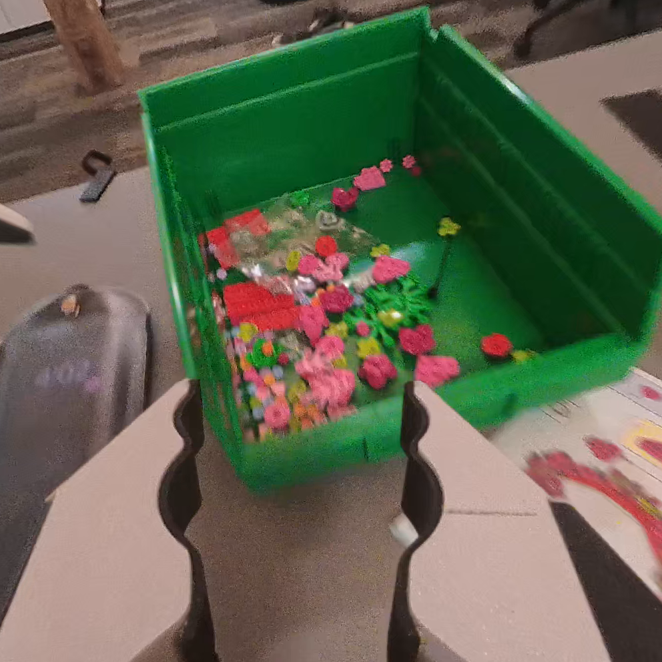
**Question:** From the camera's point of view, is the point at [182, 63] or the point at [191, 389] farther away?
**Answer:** the point at [182, 63]

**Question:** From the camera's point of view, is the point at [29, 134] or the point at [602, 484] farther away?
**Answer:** the point at [29, 134]

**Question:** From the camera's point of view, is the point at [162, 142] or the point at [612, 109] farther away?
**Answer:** the point at [612, 109]

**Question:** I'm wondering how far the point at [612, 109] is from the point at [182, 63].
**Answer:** about 264.4cm

